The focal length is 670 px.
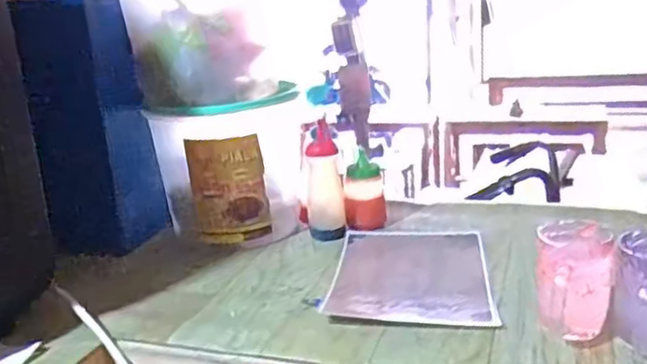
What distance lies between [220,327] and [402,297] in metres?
0.234

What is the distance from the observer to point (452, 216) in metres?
1.097

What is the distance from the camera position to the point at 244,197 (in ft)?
3.328

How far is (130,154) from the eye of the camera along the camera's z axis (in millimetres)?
1035

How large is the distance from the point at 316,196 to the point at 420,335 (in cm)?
35.0

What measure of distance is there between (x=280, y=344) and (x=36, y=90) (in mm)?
511

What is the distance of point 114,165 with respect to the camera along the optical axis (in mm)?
1017

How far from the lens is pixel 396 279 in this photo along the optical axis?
924 mm

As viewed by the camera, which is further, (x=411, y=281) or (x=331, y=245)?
(x=331, y=245)

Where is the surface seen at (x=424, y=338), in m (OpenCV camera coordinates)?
(0.115, 0.178, 0.759)

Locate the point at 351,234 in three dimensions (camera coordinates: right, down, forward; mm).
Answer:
(43, 83, 1054)

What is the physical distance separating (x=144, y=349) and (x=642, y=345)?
0.551 meters

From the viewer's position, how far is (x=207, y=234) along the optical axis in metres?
1.024

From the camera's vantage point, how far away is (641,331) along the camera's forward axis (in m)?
0.679

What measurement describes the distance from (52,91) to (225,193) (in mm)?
286

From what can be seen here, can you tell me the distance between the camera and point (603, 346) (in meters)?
0.710

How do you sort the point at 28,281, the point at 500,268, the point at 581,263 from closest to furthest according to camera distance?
1. the point at 581,263
2. the point at 28,281
3. the point at 500,268

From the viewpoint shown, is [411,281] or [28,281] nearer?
[28,281]

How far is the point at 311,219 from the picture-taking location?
1.064 m

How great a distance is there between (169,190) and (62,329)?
319 millimetres

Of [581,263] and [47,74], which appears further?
[47,74]

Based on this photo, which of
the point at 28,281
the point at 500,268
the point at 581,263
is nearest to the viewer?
the point at 581,263

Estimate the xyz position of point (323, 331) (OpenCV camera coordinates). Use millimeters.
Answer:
(-1, 176, 783)
